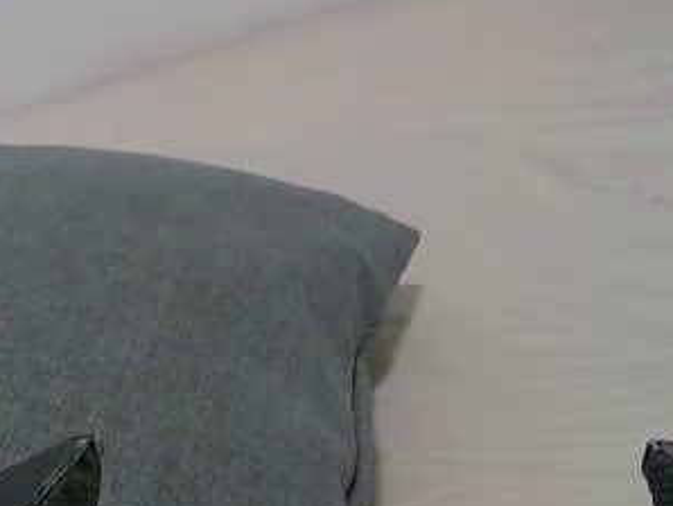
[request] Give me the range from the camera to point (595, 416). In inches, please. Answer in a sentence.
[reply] The distance from the camera to point (595, 416) is 12.6in.
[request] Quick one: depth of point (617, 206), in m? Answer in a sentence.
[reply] Point (617, 206) has a depth from the camera of 0.469m.
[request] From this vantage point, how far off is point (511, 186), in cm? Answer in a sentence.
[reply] The distance from the camera to point (511, 186) is 50.9cm.
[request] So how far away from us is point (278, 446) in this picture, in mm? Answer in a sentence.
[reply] Point (278, 446) is at a depth of 234mm.
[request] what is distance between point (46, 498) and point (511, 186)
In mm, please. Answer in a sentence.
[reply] Point (46, 498) and point (511, 186) sit about 442mm from each other.
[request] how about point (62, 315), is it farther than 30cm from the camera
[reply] no
